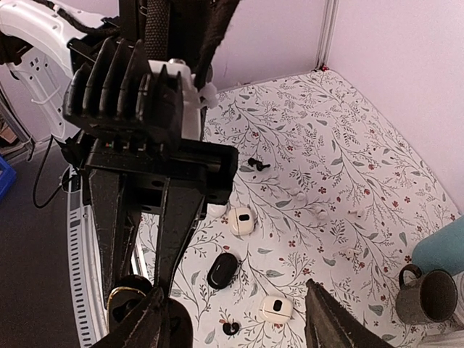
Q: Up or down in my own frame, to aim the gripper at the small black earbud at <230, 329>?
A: down
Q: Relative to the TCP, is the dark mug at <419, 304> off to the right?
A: yes
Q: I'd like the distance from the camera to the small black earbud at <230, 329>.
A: approximately 13.4 in
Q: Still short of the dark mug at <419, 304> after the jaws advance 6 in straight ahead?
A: no
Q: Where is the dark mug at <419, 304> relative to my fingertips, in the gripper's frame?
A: 11.2 in right; 8.2 in down; 3.6 in forward
